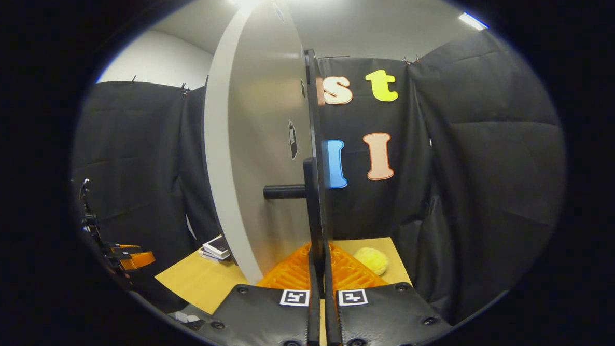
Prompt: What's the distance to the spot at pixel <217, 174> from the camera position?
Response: 8.4cm

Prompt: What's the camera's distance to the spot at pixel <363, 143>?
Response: 90.6cm

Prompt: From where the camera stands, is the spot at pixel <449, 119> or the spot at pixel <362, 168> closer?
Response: the spot at pixel <449, 119>

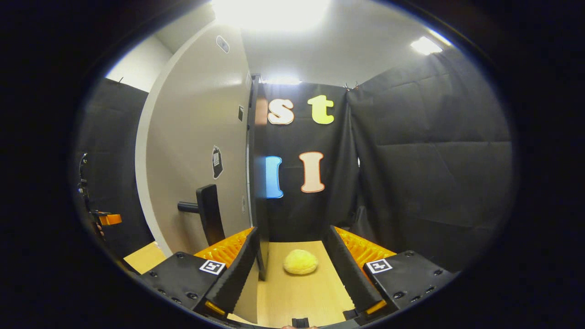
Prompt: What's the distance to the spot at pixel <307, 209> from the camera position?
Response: 99.1cm

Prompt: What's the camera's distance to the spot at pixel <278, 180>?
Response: 93.9cm

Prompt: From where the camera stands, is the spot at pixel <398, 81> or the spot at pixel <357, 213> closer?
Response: the spot at pixel <398, 81>

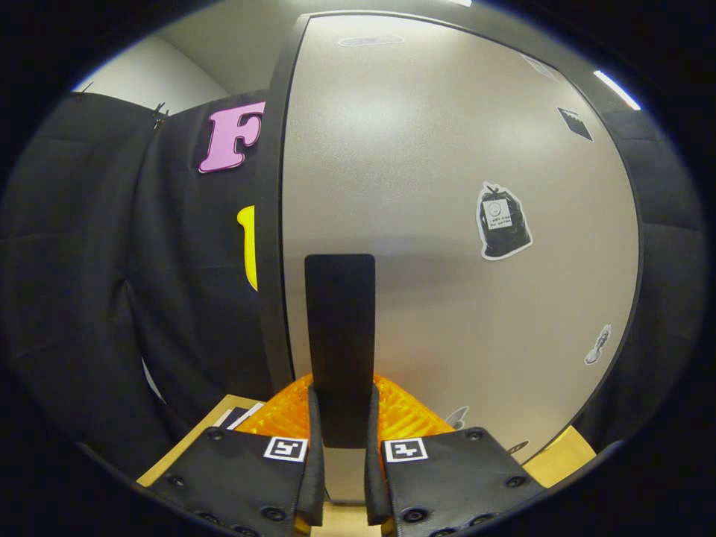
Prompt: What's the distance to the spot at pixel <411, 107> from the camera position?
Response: 12.3cm

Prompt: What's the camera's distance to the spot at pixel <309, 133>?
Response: 12.6cm

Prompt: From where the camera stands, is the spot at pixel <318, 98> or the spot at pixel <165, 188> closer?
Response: the spot at pixel <318, 98>

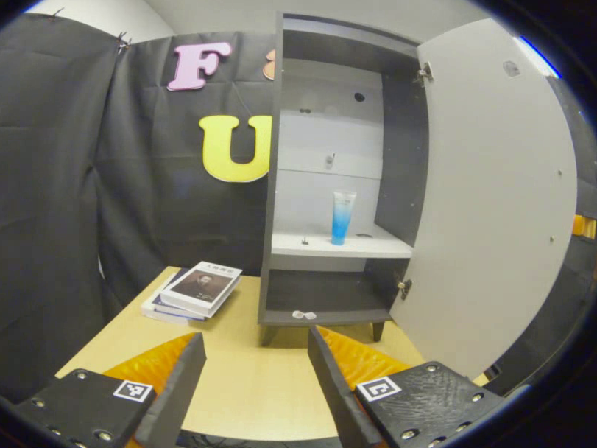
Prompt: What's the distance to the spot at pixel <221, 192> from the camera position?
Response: 93.0cm

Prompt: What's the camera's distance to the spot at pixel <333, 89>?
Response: 70.6cm

